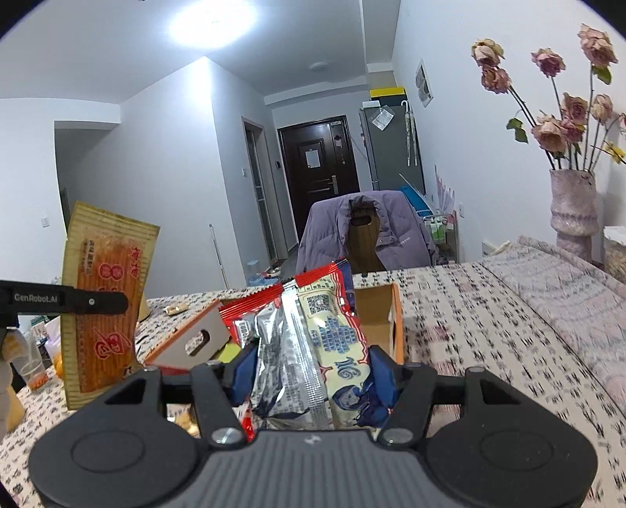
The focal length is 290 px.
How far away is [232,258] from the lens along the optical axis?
2.973m

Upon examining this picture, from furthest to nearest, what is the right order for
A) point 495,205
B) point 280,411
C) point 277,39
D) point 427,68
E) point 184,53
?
point 277,39 → point 184,53 → point 427,68 → point 495,205 → point 280,411

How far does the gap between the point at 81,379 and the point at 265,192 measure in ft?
13.462

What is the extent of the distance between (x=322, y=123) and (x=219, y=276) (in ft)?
10.215

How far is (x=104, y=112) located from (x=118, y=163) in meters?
0.719

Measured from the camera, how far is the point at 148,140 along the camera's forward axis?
2654 millimetres

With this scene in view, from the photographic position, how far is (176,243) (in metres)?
3.001

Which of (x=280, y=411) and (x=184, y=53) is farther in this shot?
(x=184, y=53)

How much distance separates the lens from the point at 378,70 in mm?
2982

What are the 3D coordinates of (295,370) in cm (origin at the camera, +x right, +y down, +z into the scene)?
(-0.8, 3.9, 12.6)

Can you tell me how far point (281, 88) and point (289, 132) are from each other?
2.687 feet

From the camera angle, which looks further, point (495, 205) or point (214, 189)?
point (214, 189)

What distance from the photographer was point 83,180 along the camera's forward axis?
2.918 meters

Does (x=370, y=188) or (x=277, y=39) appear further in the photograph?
(x=370, y=188)

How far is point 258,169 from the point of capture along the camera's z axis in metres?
3.877

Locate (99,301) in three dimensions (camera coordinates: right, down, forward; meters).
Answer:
(-0.160, 0.015, 0.175)

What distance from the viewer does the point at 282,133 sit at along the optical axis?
4493 mm

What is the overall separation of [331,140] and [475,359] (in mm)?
4784

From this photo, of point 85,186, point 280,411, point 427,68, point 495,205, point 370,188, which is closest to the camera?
point 280,411

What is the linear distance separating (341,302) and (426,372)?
0.255 feet

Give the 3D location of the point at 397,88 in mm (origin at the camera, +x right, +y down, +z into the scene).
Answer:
(936, -2173, 2645)

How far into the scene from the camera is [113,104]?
2.488m

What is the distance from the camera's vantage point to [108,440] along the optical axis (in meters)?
0.044
